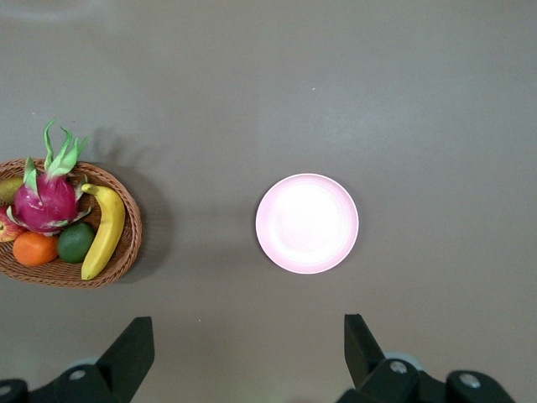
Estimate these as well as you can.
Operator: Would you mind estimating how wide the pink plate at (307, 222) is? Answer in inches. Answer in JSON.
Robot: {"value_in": 7.8}
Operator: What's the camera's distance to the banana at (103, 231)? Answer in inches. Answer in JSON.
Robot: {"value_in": 24.1}
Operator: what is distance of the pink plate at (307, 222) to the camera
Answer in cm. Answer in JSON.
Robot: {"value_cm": 63.4}
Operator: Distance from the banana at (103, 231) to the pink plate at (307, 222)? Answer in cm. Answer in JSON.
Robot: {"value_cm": 38.9}
